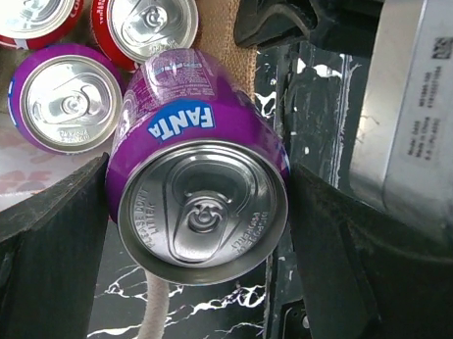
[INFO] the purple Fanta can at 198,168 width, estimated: 5.7 cm.
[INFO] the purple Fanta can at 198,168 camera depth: 11.3 cm.
